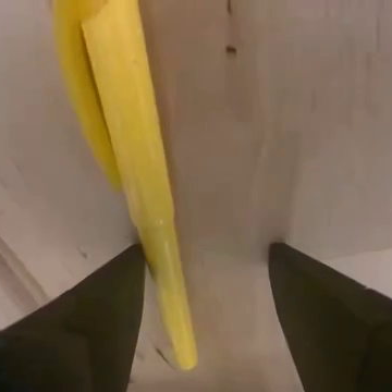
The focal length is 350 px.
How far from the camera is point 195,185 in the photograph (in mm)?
89

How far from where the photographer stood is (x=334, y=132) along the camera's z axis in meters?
0.083

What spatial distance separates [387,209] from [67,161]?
3.31 inches

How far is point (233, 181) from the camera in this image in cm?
8.9

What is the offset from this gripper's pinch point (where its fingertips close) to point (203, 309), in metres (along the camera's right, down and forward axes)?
(-0.002, 0.020, 0.011)

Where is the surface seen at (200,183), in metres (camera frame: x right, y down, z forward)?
(0.001, -0.003, 0.089)

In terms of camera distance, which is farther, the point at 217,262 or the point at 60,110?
the point at 217,262

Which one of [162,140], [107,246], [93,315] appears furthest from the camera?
[107,246]

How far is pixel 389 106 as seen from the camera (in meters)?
0.080

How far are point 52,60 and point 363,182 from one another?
0.078 metres

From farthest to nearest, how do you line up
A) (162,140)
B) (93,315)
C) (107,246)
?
1. (107,246)
2. (162,140)
3. (93,315)

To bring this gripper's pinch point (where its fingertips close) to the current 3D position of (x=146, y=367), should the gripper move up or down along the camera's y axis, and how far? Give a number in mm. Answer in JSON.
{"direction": "down", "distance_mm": 51}

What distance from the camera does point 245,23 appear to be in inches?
2.66

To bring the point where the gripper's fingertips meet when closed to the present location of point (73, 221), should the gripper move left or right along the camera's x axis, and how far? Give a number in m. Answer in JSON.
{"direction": "left", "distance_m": 0.039}

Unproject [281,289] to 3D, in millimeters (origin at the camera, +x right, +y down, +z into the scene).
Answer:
(23, 25, 97)

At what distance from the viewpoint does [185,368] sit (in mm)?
131

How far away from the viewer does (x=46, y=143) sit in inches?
3.18

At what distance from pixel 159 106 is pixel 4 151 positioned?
3.9cm

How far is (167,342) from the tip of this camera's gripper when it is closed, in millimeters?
44

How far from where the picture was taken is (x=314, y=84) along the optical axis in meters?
0.076

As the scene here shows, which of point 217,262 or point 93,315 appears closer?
point 93,315

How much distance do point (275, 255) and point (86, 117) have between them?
0.063m

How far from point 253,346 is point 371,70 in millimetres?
104

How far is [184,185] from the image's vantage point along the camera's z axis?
89 mm

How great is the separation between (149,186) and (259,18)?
0.137ft

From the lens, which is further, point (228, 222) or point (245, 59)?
point (228, 222)

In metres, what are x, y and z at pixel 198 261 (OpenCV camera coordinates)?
(0.001, 0.019, 0.106)
